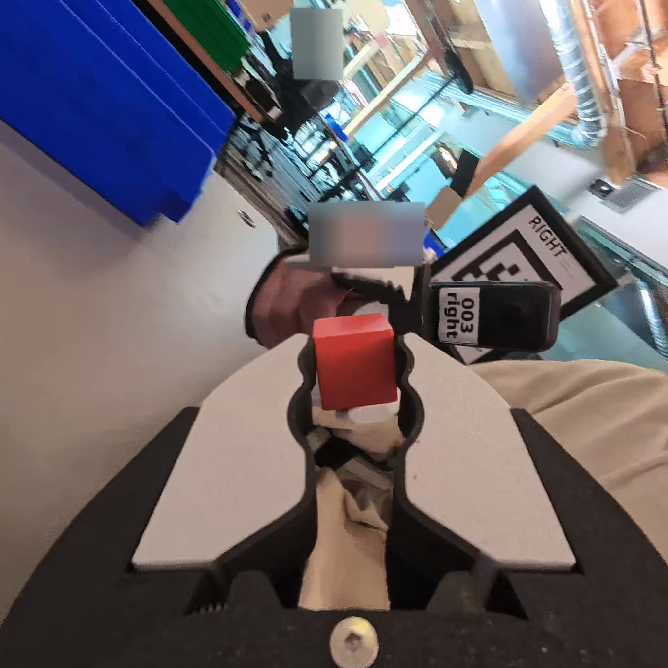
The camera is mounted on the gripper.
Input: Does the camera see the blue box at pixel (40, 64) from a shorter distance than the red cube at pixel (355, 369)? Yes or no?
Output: no
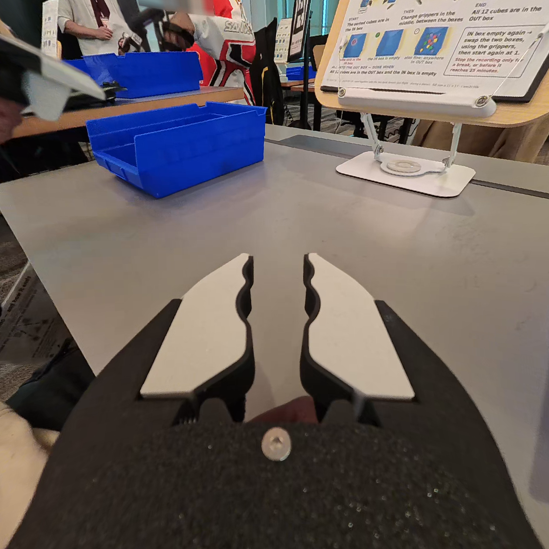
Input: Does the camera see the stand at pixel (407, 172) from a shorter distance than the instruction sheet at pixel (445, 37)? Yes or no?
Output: no
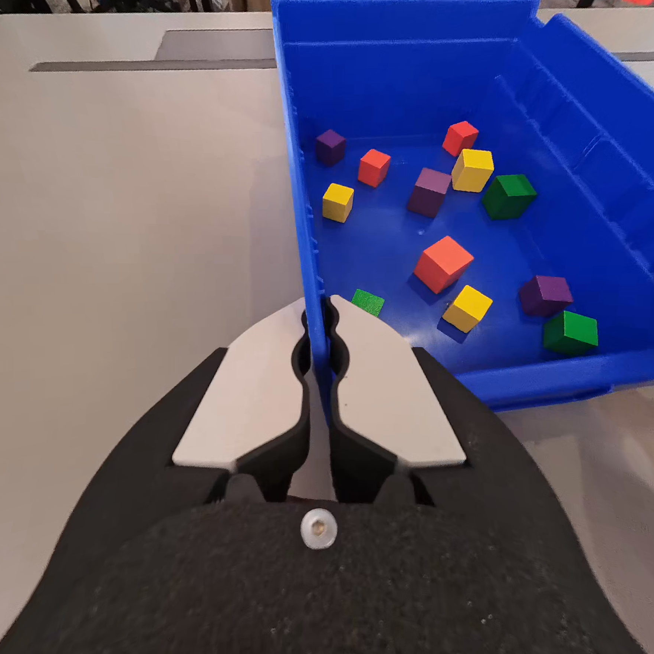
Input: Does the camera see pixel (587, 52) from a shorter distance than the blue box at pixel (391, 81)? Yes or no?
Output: yes
